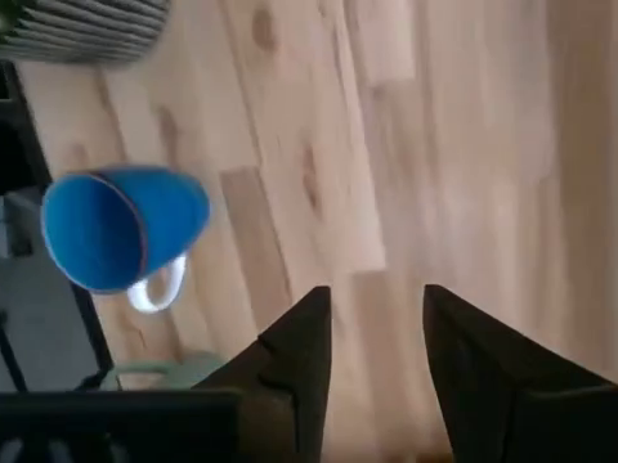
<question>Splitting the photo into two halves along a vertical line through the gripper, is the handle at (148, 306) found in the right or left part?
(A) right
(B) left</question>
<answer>B</answer>
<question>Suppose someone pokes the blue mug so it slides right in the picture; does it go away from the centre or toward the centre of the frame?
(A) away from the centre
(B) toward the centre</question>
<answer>B</answer>
